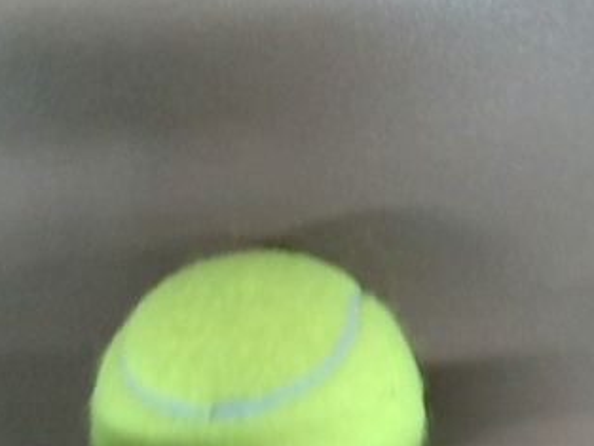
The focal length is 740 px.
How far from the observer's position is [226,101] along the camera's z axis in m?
0.170

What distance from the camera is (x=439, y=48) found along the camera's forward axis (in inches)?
6.49

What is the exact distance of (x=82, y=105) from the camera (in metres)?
0.171

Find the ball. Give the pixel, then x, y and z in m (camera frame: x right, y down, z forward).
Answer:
(259, 414), at (-0.006, 0.033, 0.127)

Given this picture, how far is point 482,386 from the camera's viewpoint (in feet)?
0.609

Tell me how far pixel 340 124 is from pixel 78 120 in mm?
61

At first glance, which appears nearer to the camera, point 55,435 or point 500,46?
point 500,46

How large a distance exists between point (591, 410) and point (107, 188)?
134 millimetres

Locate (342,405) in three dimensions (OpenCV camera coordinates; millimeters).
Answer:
(8, 32, 131)

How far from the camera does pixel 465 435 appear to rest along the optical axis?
0.622 ft

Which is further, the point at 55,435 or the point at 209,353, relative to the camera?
the point at 55,435

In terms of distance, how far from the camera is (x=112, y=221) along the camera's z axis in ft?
0.584

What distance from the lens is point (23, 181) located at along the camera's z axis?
176 millimetres

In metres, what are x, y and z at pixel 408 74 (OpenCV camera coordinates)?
(0.026, -0.034, 0.167)

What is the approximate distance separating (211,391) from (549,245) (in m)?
0.092

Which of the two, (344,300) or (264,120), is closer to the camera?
(344,300)

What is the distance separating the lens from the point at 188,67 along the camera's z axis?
16.8 centimetres
